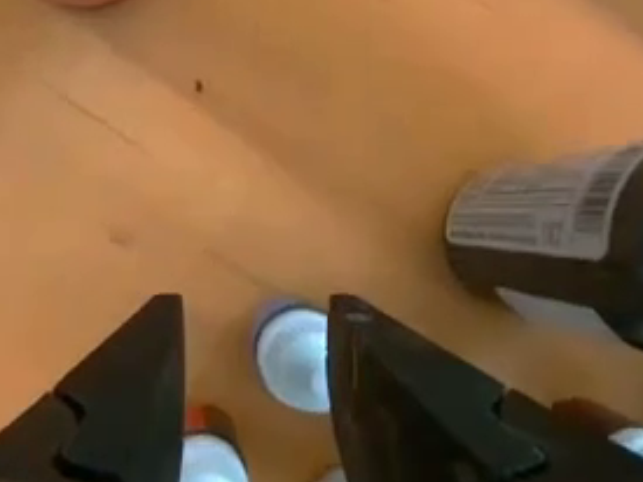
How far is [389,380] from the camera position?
81 mm

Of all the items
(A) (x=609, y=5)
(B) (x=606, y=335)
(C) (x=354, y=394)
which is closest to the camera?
(C) (x=354, y=394)

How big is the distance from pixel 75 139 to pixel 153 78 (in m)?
0.02

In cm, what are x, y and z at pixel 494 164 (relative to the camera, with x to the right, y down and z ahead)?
(3.9, -1.8, 18.3)

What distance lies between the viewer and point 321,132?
0.572 feet

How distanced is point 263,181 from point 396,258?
0.04 m

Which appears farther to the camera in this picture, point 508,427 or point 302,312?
point 302,312

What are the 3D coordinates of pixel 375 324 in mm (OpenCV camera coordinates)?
(6, 10, 96)

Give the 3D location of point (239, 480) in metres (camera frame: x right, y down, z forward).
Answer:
(-0.016, 0.044, 0.141)

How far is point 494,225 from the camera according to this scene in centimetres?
15.4

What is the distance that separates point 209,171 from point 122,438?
111 mm

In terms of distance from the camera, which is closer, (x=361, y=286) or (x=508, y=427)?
(x=508, y=427)

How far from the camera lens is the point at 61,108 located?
162 millimetres

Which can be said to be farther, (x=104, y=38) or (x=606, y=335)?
(x=104, y=38)

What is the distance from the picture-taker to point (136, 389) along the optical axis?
0.240 feet

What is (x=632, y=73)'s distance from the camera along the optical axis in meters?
0.19

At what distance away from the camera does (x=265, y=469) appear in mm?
175

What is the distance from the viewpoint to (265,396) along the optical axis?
17.4 cm

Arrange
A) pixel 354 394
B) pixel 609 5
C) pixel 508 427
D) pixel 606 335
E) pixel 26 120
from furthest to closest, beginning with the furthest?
pixel 609 5, pixel 26 120, pixel 606 335, pixel 354 394, pixel 508 427

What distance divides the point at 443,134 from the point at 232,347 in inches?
2.70

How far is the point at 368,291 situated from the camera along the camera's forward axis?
17.8cm

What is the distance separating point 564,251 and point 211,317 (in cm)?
7.8

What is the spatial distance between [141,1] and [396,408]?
12.1cm
